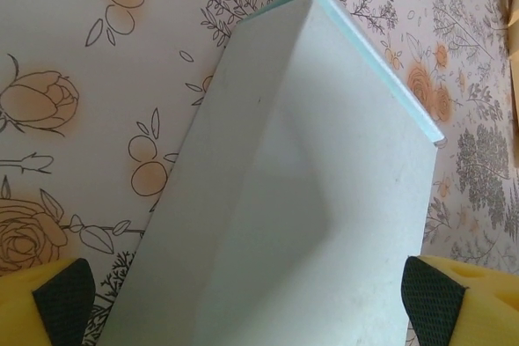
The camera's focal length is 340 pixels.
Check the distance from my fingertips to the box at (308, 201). 2.7cm
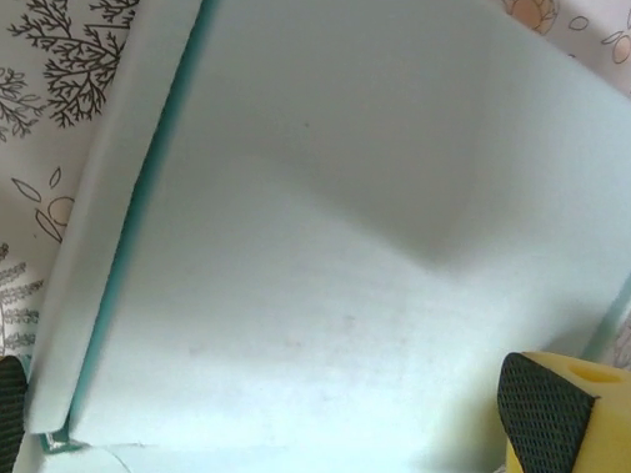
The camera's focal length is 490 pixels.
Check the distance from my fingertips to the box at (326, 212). 3.4cm
